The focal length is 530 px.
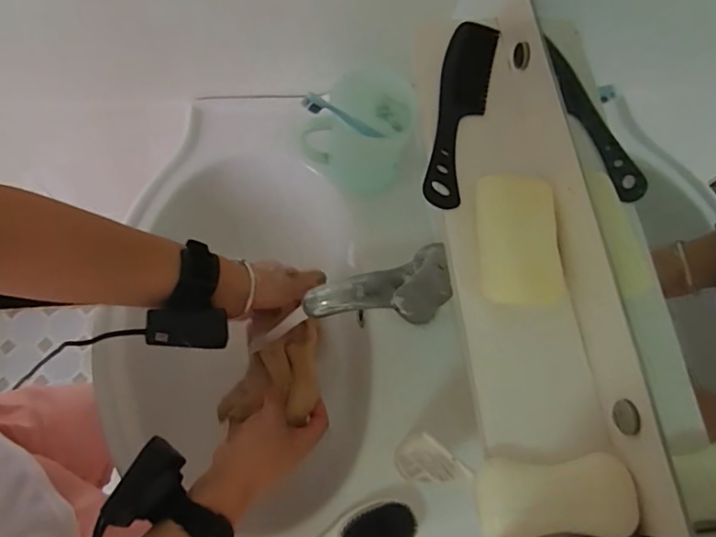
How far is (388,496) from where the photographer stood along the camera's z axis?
51.9 centimetres

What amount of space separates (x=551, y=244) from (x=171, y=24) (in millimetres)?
440

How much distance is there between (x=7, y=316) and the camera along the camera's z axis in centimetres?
129.2

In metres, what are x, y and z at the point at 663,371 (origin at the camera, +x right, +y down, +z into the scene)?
(0.196, 0.067, 0.360)

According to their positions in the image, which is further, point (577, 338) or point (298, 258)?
point (298, 258)

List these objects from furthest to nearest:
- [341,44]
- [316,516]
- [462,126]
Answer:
[341,44] > [316,516] > [462,126]

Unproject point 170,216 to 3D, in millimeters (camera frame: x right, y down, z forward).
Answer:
(-239, -66, 654)

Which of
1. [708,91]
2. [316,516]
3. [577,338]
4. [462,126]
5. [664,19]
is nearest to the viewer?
[577,338]

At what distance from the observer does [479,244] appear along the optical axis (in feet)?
1.25

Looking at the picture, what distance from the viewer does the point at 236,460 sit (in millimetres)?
452

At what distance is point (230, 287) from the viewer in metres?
0.49

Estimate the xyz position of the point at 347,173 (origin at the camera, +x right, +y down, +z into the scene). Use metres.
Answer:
(-0.013, -0.115, 0.644)

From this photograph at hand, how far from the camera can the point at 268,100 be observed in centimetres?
66.8

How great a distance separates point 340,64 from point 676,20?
419 millimetres

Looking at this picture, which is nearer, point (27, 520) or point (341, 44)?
point (27, 520)

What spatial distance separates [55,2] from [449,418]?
0.58 metres

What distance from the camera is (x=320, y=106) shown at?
0.53 meters

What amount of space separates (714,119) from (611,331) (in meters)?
0.71

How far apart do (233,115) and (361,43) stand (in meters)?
0.19

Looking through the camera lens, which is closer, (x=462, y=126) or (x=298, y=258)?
(x=462, y=126)

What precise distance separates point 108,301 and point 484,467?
1.053ft

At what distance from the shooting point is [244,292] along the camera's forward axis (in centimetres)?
49.9

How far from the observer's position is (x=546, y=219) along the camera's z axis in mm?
378
